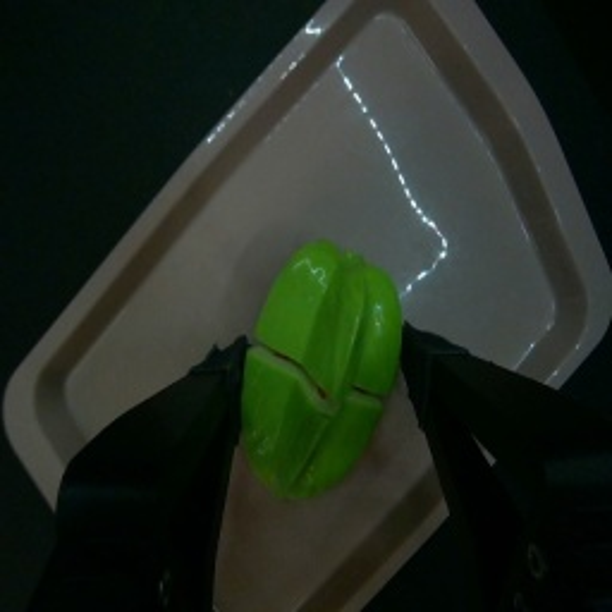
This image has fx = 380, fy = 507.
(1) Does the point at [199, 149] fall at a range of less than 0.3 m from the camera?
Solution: yes
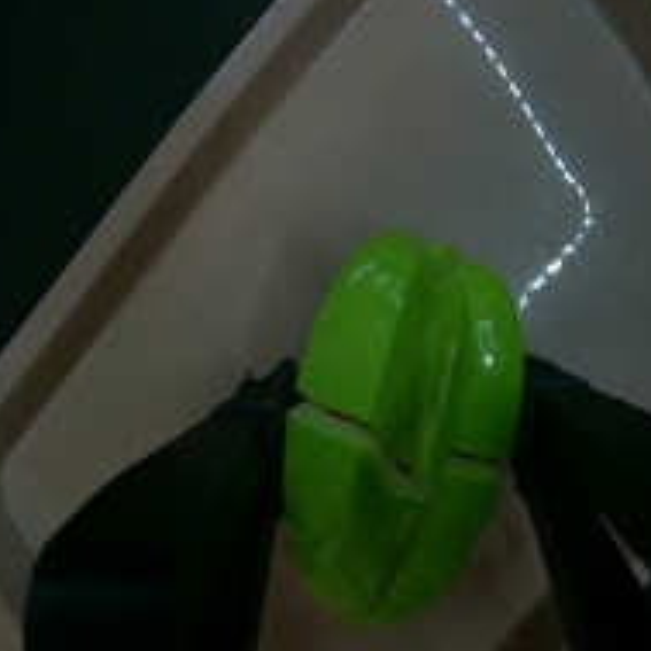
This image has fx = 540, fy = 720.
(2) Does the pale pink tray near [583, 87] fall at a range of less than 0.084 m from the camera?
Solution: no
